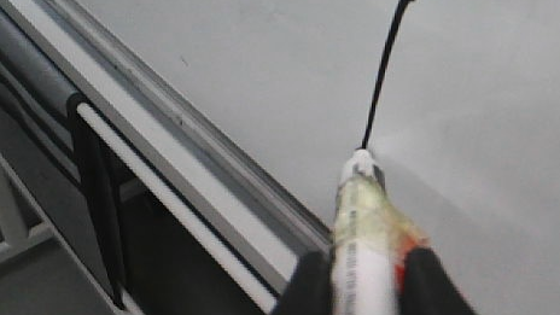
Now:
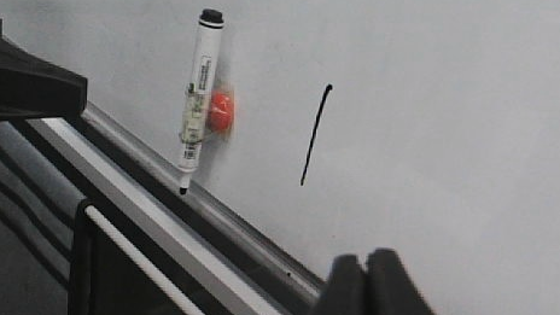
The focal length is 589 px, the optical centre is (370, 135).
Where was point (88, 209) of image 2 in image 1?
[80, 107]
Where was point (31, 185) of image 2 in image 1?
[12, 68]
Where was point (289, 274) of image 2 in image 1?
hidden
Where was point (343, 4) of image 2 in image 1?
out of view
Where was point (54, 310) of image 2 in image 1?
[77, 208]
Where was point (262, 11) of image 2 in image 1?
out of view
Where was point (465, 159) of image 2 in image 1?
out of view
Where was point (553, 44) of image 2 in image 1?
out of view
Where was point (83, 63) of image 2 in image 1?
out of view
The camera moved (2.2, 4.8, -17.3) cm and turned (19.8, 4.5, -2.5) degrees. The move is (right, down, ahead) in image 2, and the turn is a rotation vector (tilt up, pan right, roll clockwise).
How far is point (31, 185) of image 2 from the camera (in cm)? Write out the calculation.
In image 1: (12, 68)
Lens distortion: small
Without the rotation = (12, 68) rotated by (-19.8, -4.5, 2.5) degrees = (-63, 258)
Shift in x = -63 − 31 = -94 px
Pixels from centre = -63 − 370 = -433 px
Depth = (focal length × move right − pixels from centre × move ahead) ÷ shift = (589 × 2.2 − (-433) × (-17.3)) ÷ (-94) = (1295.8 − 7490.9) ÷ (-94) = -6195.1 ÷ (-94) = 65.9 cm
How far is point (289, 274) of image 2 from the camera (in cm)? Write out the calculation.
In image 1: hidden, so can't triangulate
Depth ≈ 38.9 cm
